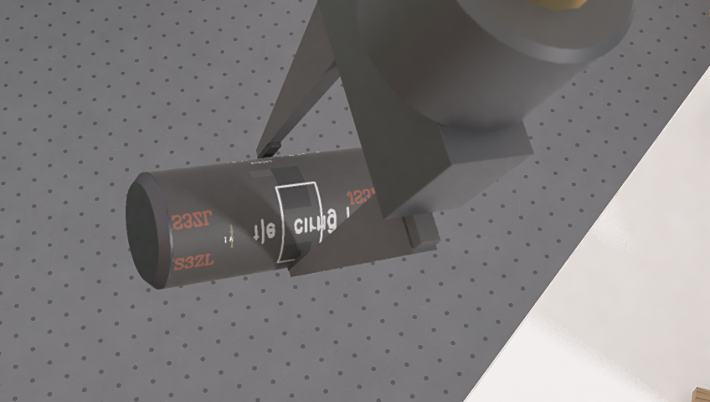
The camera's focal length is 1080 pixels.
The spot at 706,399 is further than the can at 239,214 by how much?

34.4cm

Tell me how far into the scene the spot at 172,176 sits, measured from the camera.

47.6cm

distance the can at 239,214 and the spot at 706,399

48.9cm

